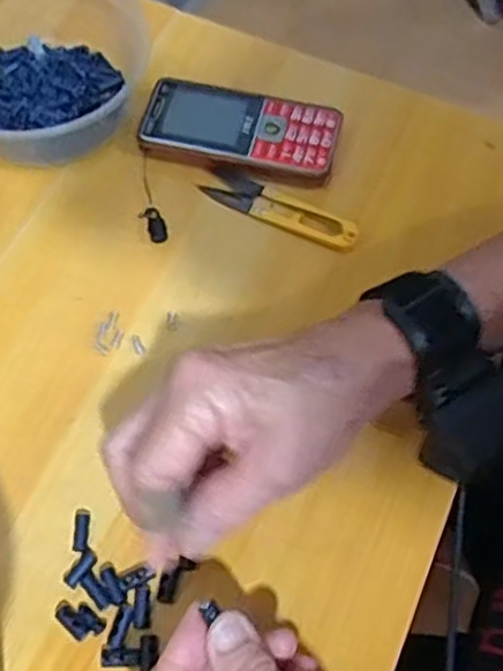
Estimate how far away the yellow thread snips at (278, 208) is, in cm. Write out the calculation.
Edge pixels: (211, 170), (358, 237)
True size parallel to the image plane ≈ 10.1 cm
Size in pixels = sqrt((358 - 211)^2 + (237 - 170)^2) = 162 px
Focal length ≈ 750 px
Distance = focal length * true size / size in pixels = 750 * 10.1 / 162 = 46.8 cm
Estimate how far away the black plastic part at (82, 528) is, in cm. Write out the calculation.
Edge pixels: (82, 509), (80, 552)
True size parallel to the image plane ≈ 2.2 cm
Size in pixels = sqrt((82 - 80)^2 + (552 - 509)^2) = 43 px
Distance = focal length * true size / size in pixels = 750 * 2.2 / 43 = 38.4 cm
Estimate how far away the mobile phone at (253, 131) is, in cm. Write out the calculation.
Edge pixels: (143, 112), (335, 148)
True size parallel to the image plane ≈ 12.8 cm
Size in pixels = sqrt((335 - 143)^2 + (148 - 112)^2) = 195 px
Distance = focal length * true size / size in pixels = 750 * 12.8 / 195 = 49.2 cm
